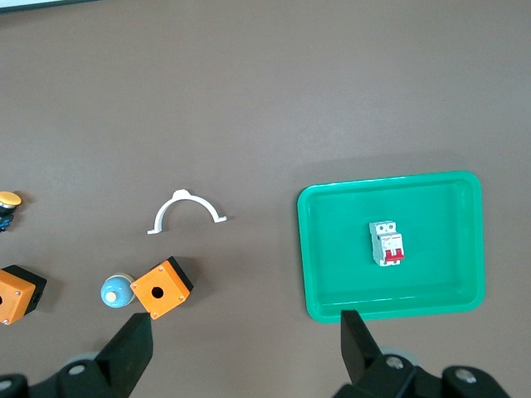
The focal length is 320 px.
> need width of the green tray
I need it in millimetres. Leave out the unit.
334
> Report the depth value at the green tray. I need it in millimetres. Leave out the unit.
605
